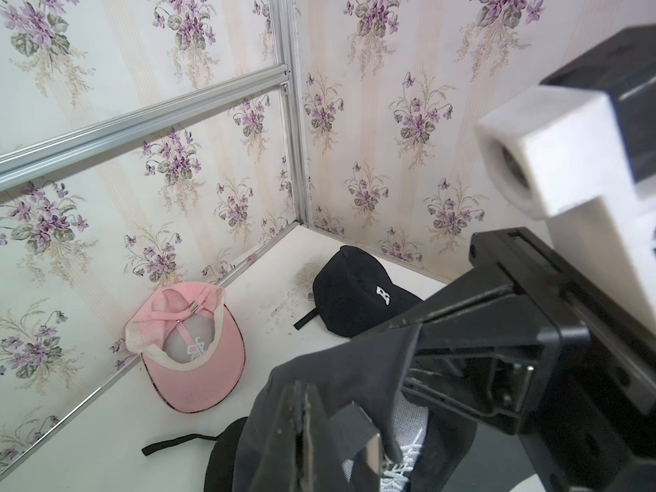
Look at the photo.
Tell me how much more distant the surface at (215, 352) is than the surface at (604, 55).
43.7 centimetres more distance.
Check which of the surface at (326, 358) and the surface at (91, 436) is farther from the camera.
It's the surface at (91, 436).
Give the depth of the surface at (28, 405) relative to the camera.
It's 42.0 centimetres away.
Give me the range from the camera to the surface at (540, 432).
The surface at (540, 432) sits about 12.7 centimetres away.
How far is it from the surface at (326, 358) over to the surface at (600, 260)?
They're about 11.8 centimetres apart.
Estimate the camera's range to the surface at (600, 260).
Approximately 10.6 centimetres.
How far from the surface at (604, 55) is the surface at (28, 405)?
73.8 centimetres
